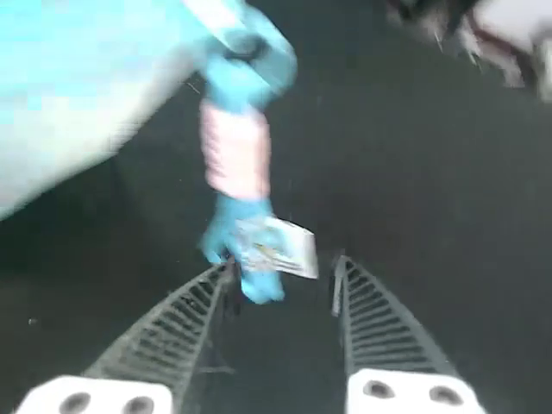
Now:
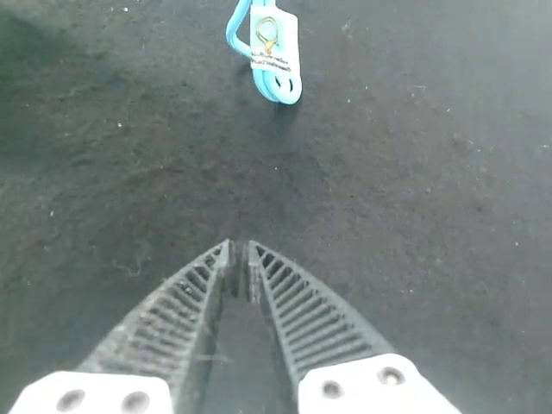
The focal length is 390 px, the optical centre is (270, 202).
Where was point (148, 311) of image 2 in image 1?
on the gripper
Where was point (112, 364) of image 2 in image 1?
on the gripper
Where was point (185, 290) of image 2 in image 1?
on the gripper
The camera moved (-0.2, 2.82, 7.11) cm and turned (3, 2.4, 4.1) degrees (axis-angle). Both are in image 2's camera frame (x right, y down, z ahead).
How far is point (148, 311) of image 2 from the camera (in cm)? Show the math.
In image 1: it moves with the camera, so can't triangulate
Estimated depth ≈ 9.9 cm
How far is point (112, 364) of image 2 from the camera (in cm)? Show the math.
In image 1: it moves with the camera, so can't triangulate
Estimated depth ≈ 8.4 cm
